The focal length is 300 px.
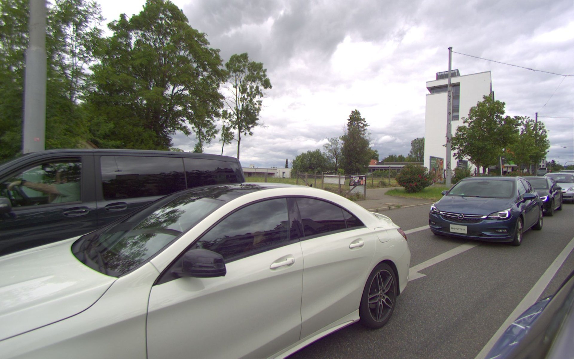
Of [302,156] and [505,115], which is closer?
[505,115]

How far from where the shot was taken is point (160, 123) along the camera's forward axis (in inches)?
1036

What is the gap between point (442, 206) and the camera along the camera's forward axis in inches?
268

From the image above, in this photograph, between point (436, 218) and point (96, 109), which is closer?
point (436, 218)

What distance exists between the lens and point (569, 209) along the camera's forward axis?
40.3 ft

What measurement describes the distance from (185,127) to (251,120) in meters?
9.21

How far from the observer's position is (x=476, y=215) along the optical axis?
625cm

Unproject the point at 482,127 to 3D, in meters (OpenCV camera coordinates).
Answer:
(18.37, -4.28, 27.41)

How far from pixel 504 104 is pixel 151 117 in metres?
31.1

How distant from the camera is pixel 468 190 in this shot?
8398 mm

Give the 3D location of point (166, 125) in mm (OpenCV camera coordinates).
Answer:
(-10162, -4209, 25846)

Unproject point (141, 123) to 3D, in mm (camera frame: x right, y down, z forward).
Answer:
(-11033, -3932, 23122)

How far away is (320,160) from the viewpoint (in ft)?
189

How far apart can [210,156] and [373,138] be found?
194ft

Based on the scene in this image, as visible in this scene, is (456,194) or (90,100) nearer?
(456,194)

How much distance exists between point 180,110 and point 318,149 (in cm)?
3771

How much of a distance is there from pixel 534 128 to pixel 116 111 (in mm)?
55853

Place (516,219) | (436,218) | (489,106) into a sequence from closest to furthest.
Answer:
(516,219)
(436,218)
(489,106)

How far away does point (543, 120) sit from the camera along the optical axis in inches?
1744

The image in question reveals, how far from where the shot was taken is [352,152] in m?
60.3

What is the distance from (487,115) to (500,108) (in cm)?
113

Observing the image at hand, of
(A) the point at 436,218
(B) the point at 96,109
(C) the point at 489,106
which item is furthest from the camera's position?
(C) the point at 489,106

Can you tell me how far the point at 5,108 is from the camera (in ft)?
27.0
